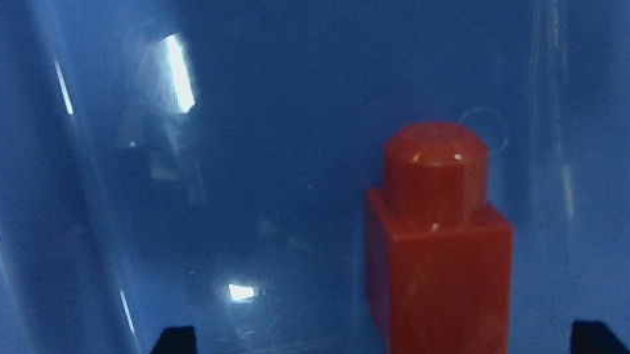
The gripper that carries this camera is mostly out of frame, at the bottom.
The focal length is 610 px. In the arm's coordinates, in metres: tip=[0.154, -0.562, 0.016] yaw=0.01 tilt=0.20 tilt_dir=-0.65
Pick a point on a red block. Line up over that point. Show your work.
Red block: pixel (441, 254)
Going straight down, the gripper lands at: (379, 337)
Offset right in the picture ≈ 0.013 m
Offset up in the picture ≈ 0.026 m
Picture right, in the arm's axes = (cos(yaw), sin(yaw)) = (cos(0.01), sin(0.01)) = (1.000, 0.010)
Picture up, in the arm's axes = (-sin(yaw), cos(yaw)) = (-0.010, 1.000)
Move = offset right × picture right + offset up × picture up = 0.013 × (1.000, 0.010) + 0.026 × (-0.010, 1.000) = (0.013, 0.026) m
Target = tip + move = (0.154, -0.562) + (0.013, 0.026) = (0.167, -0.536) m
Distance to move = √(0.013² + 0.026²) = 0.029 m
Lined up before moving (within 0.02 m)? 0.029 ≥ 0.02, so no
